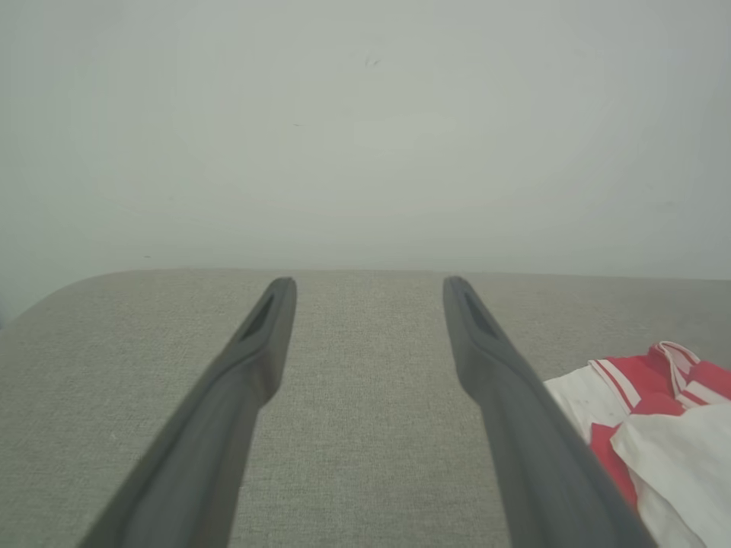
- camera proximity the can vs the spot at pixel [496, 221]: no can in view
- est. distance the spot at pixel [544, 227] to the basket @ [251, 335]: no basket in this image
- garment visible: true
